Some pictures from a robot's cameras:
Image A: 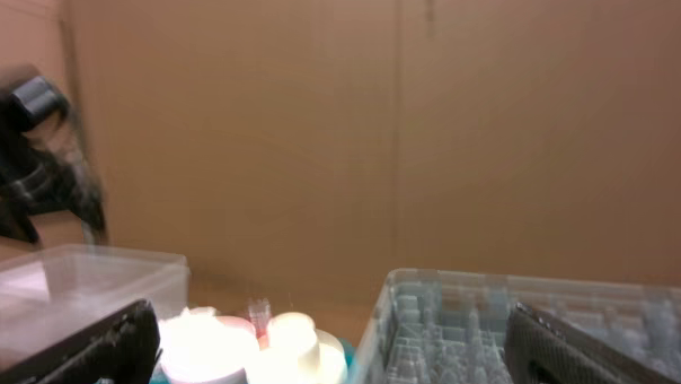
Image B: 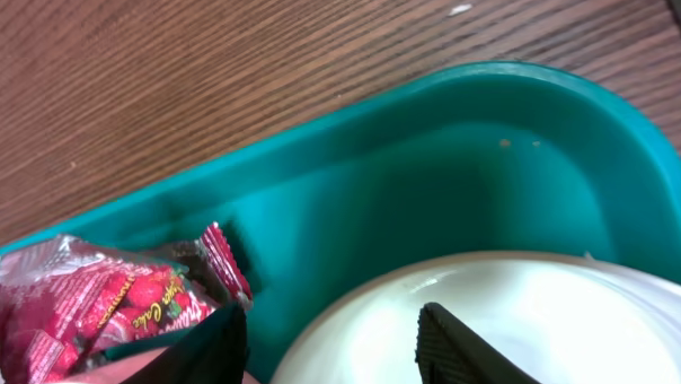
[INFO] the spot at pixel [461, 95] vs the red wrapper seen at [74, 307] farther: The red wrapper seen at [74, 307]
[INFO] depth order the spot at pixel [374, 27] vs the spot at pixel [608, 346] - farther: The spot at pixel [374, 27]
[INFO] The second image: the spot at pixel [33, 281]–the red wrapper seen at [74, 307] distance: 0.02 m
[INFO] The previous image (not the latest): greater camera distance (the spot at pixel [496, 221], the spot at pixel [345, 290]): The spot at pixel [345, 290]
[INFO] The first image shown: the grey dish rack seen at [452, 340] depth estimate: 0.53 m
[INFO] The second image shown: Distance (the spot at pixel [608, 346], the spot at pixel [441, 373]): 0.05 m
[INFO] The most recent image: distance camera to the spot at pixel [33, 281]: 0.14 m
